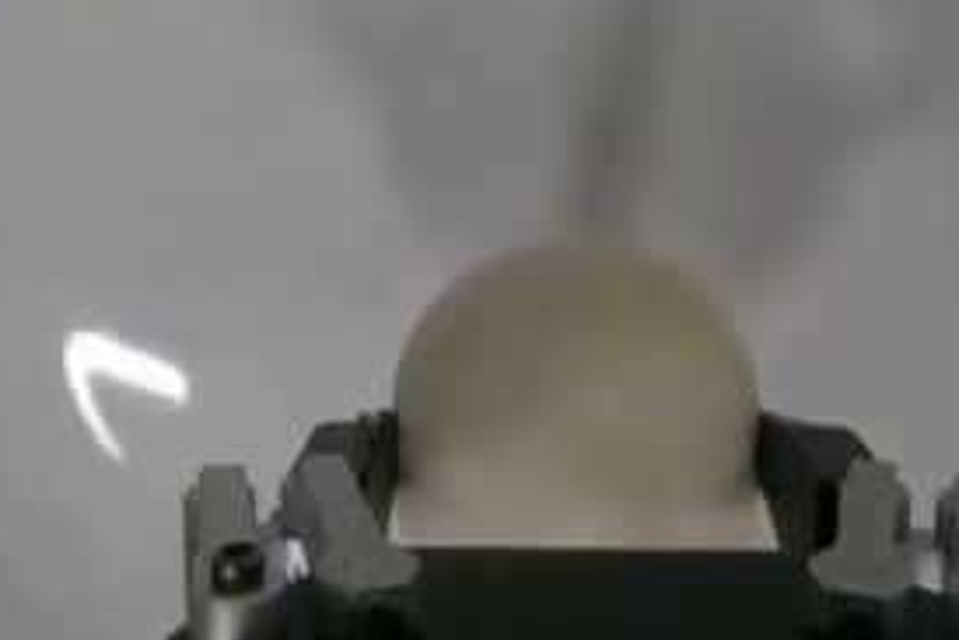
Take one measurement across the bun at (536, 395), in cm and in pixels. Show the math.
Physical span ~ 7.4 cm
Opposite edges: (393, 395), (757, 395)
Apparent span = 757 - 393 = 364 px
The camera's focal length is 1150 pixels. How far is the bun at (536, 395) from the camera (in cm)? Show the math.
Distance from the camera = focal length * physical span / apparent span = 1150 * 7.4 / 364 = 23.4 cm
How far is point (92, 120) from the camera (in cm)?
31.2
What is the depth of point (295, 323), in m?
0.320
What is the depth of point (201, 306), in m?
0.317
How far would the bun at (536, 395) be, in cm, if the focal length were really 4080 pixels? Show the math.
Distance from the camera = focal length * physical span / apparent span = 4080 * 7.4 / 364 = 82.9 cm
